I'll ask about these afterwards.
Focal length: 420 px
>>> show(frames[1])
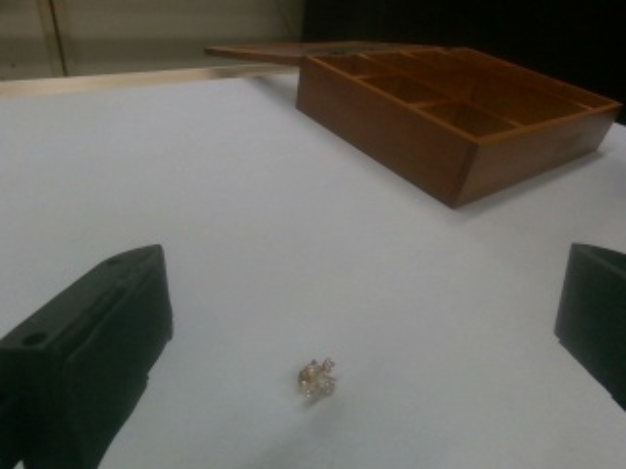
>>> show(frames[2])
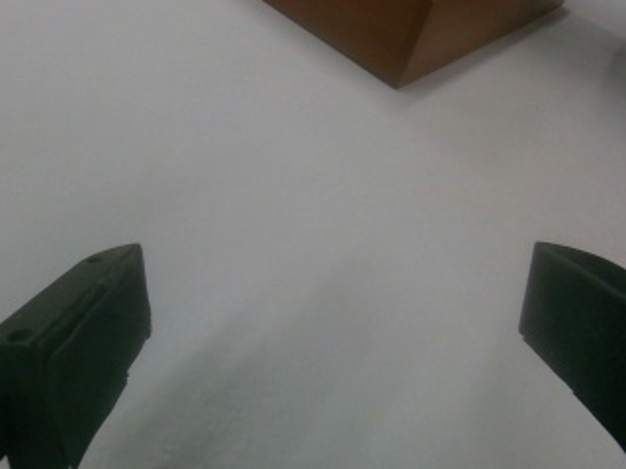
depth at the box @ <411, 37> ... 22 cm
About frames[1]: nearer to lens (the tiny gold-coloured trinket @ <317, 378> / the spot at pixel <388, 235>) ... The tiny gold-coloured trinket @ <317, 378>
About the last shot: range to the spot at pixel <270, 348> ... 13 cm
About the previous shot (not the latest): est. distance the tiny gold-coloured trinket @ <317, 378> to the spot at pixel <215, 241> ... 10 cm
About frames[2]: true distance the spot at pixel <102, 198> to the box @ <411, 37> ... 17 cm
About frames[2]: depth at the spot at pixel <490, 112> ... 25 cm
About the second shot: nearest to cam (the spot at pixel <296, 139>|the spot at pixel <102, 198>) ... The spot at pixel <102, 198>
